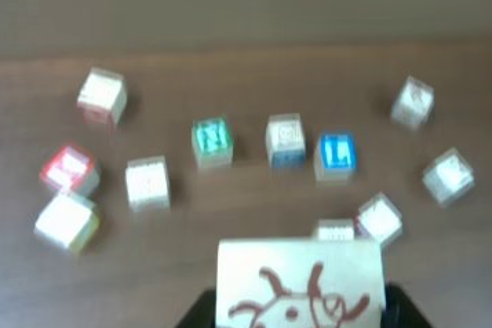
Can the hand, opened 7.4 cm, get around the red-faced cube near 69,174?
yes
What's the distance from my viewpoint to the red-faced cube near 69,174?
35.4 cm
